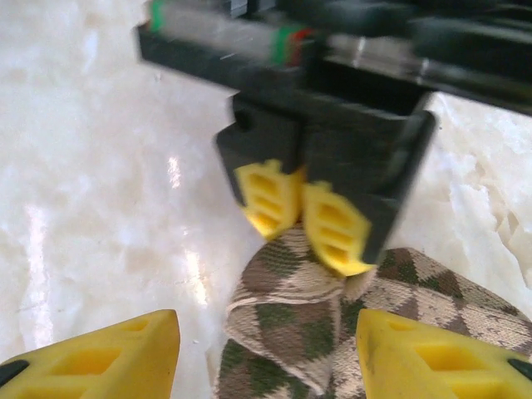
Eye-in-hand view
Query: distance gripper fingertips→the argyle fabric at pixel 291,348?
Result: About 2 centimeters.
